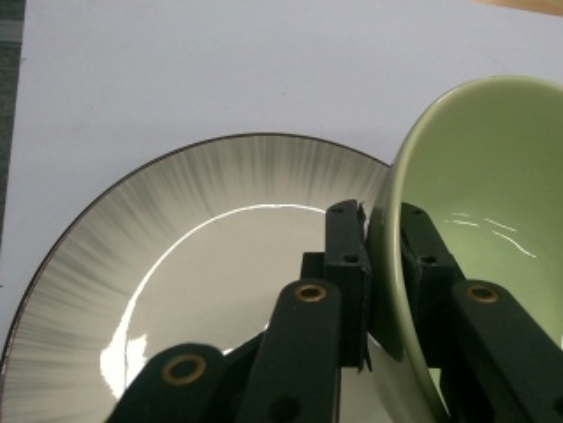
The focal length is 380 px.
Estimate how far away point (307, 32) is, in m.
0.28
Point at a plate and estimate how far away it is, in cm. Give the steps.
Position in the image: (169, 267)
Opposite edges: (4, 359), (367, 157)
Apparent span = √((367 - 4)² + (359 - 157)²) = 415 px
Physical span ≈ 15.4 cm
Distance from the camera = focal length × physical span / apparent span = 380 × 15.4 / 415 = 14.1 cm
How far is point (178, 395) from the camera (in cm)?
5.1
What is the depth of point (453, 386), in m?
0.07
